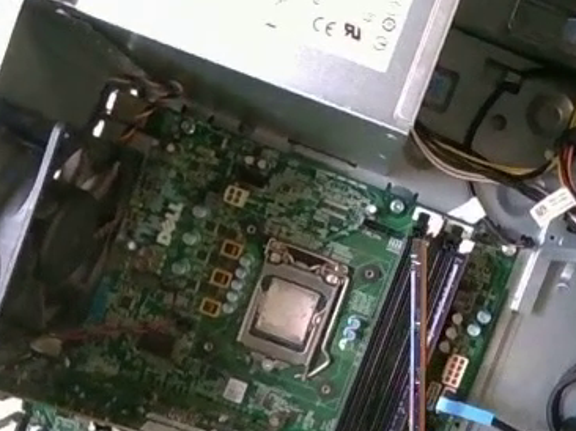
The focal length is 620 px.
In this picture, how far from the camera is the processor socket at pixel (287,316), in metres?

about 0.369 m

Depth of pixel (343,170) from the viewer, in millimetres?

about 382 mm

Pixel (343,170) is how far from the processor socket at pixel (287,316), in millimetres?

about 95 mm

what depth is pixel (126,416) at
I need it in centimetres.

about 32.1 cm

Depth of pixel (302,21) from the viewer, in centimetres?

about 23.4 cm

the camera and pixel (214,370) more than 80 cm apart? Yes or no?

no

